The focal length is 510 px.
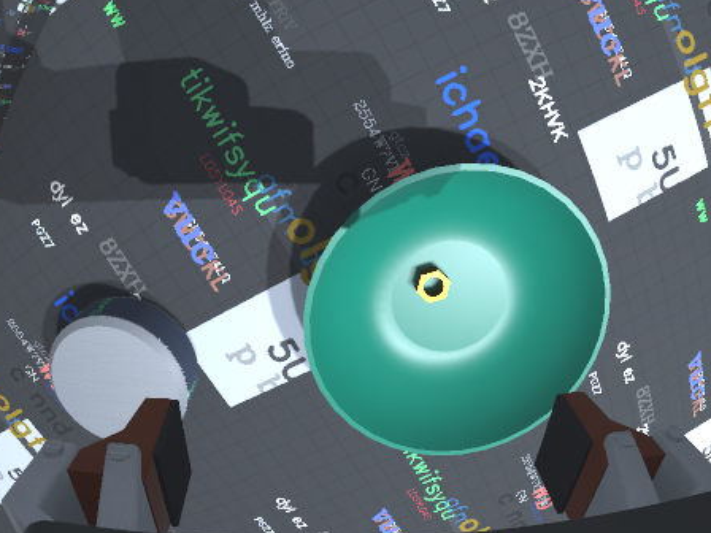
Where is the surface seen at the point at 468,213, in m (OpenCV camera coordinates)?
(0.058, -0.027, 0.257)

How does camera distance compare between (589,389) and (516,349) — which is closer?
(516,349)

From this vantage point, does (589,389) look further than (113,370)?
Yes

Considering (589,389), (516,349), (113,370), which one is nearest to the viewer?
(113,370)

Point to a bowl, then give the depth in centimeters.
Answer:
(468, 338), 28.5 centimeters

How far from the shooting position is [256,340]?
0.284 m

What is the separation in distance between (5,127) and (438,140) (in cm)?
23.8

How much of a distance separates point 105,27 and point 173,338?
0.171 metres

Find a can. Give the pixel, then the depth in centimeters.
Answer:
[121,362], 24.7 centimeters

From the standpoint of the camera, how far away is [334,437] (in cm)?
30.8

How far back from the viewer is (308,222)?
264 millimetres

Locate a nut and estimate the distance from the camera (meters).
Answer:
(435,292), 0.271 meters

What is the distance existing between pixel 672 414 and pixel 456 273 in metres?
0.213

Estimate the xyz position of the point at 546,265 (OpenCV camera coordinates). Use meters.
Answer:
(0.102, -0.001, 0.263)

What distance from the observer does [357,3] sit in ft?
0.753

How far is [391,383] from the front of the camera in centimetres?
28.0

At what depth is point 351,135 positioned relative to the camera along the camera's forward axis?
0.822 ft

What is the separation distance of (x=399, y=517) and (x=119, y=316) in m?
0.235

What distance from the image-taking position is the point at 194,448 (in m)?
0.308

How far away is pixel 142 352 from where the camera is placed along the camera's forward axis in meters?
0.245
